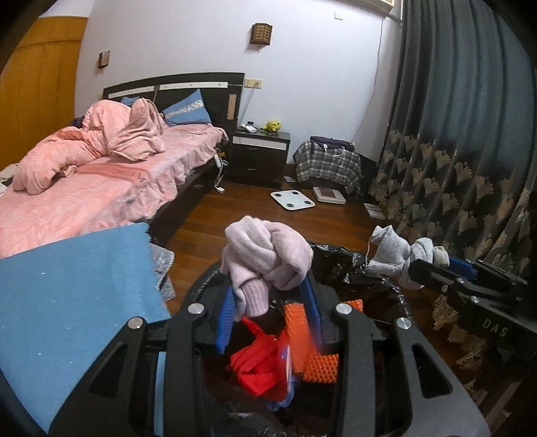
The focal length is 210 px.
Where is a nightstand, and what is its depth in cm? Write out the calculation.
Pixel: (258, 157)
Edge pixels: (229, 152), (286, 161)
Apparent span = √((286 - 229)² + (161 - 152)²) = 58 px
True span ≈ 49.3 cm
Depth = focal length × true span / apparent span = 210 × 49.3 / 58 = 178.5 cm
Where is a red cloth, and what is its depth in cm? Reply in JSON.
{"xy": [258, 366], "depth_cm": 24.9}
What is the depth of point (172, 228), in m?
1.065
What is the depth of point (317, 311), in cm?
7.5
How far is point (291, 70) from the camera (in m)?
1.589
